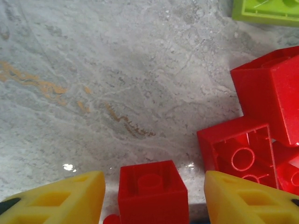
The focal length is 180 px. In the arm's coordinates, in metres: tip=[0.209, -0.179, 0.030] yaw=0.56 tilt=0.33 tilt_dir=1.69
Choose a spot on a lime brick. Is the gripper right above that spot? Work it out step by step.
Lime brick: at (266, 11)
Where the gripper would land: (154, 181)
Gap right in the picture ≈ 0.058 m
Gap up in the picture ≈ 0.085 m
Picture right, in the arm's axes = (cos(yaw), sin(yaw)) = (cos(0.56), sin(0.56)) = (0.847, 0.531)
Picture up, in the arm's axes = (-sin(yaw), cos(yaw)) = (-0.531, 0.847)
Move = gap right × picture right + gap up × picture up = 0.058 × (0.847, 0.531) + 0.085 × (-0.531, 0.847) = (0.004, 0.103) m
Goal = tip + move = (0.209, -0.179) + (0.004, 0.103) = (0.213, -0.076) m
Distance to move = √(0.004² + 0.103²) = 0.103 m
Lined up (within 0.02 m)? 0.103 ≥ 0.02, so no
